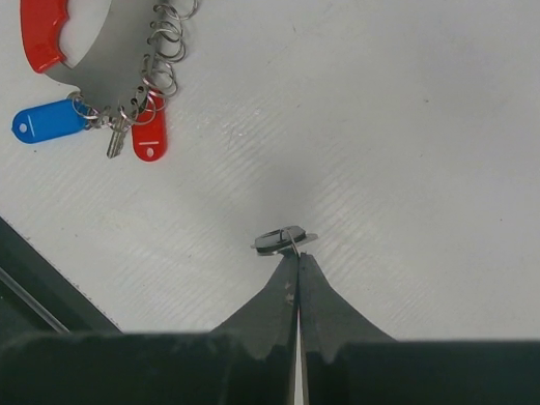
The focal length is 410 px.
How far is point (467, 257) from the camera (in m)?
0.28
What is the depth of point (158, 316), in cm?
27.6
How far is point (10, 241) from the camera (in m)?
0.27
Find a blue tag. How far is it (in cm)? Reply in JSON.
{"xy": [50, 121], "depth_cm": 25.1}
